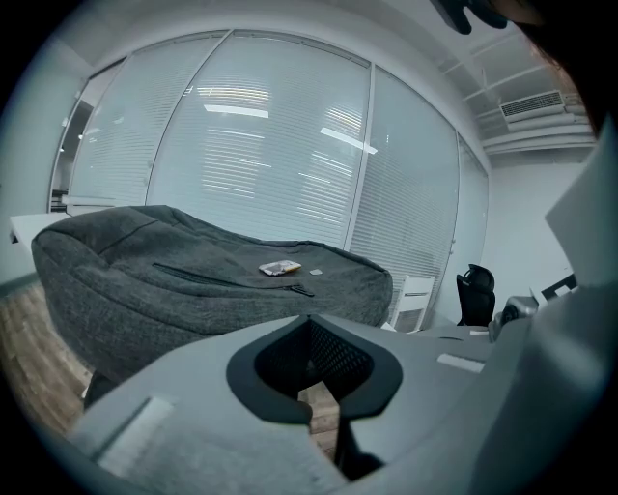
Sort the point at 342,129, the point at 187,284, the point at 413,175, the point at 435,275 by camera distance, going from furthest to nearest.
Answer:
the point at 435,275 → the point at 413,175 → the point at 342,129 → the point at 187,284

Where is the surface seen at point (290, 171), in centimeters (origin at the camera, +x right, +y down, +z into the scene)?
(-9.0, -36.2, 66.5)

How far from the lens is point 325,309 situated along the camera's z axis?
0.139 metres

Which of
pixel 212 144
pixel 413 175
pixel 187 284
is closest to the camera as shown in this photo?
pixel 187 284

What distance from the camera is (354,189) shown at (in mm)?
749

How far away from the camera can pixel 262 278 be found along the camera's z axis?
0.189m

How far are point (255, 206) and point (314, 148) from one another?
42.4 cm

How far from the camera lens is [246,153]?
60.3 cm

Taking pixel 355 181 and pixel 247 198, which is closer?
pixel 247 198

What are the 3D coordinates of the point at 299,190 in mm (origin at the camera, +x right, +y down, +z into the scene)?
(-43, -269, 690)

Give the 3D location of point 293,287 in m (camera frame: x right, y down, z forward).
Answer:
(-0.020, 0.054, 0.181)

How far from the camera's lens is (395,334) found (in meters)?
0.060

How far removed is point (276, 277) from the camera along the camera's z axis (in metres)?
0.199

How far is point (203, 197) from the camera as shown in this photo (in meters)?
0.590

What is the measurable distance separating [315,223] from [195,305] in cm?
67.5

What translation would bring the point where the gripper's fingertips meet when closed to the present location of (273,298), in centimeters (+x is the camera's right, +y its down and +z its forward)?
(-4.2, -0.2, 2.4)

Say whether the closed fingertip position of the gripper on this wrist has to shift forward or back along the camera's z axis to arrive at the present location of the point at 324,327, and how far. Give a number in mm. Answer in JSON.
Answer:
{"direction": "back", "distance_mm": 22}

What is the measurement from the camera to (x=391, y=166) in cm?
78.3

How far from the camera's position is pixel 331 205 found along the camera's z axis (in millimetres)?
737

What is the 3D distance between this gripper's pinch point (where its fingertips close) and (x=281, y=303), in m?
0.037

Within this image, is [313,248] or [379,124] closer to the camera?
[313,248]

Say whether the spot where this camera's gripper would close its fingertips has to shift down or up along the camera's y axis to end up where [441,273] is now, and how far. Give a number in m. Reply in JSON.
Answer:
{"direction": "down", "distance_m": 0.206}

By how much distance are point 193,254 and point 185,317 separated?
4.46 inches

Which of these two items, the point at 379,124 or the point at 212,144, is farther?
the point at 379,124

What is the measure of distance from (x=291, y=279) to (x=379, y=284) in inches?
4.92

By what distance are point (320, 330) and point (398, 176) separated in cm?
104.4

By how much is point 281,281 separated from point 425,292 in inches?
45.62
